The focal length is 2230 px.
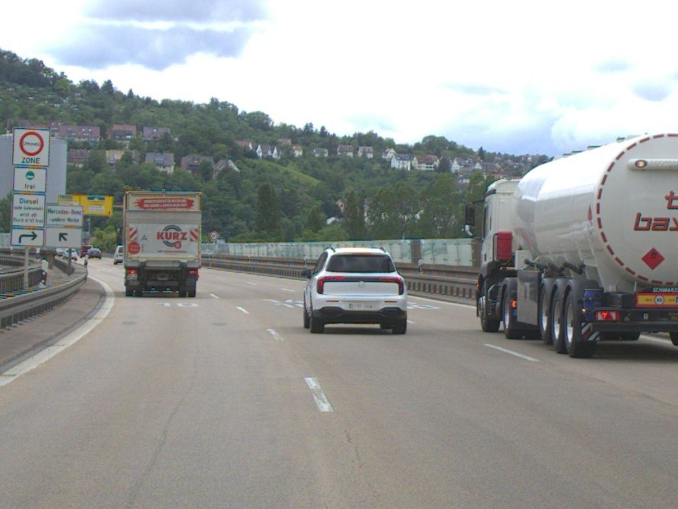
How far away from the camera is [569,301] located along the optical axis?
3647 cm

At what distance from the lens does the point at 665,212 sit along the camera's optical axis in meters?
32.0

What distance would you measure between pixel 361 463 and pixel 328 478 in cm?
119

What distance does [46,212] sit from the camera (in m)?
49.2

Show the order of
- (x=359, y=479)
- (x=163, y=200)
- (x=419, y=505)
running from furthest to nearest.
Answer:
(x=163, y=200), (x=359, y=479), (x=419, y=505)

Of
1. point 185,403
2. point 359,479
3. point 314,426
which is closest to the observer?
point 359,479

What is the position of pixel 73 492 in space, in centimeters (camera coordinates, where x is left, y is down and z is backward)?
(171, 152, -1425)

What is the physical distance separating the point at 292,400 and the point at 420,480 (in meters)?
8.00

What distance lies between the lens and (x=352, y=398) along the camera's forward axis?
23.9 metres

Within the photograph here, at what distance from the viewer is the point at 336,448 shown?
17.7 m

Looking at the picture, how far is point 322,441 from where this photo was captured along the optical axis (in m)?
18.3

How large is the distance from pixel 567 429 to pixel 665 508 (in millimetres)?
6067

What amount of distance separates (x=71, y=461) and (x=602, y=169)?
19835mm

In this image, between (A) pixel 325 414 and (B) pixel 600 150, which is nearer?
(A) pixel 325 414

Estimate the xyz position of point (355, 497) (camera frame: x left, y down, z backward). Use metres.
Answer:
(-0.10, 1.53, -14.09)

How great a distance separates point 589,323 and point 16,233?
18.3 meters

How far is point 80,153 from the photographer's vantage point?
49202 mm

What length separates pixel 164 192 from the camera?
73.5 m

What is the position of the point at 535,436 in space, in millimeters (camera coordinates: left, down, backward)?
(-1709, 1564, -19364)

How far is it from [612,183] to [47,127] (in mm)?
20951

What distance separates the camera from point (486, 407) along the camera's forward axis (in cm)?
2261

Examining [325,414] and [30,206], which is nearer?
[325,414]

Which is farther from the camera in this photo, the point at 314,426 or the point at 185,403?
the point at 185,403
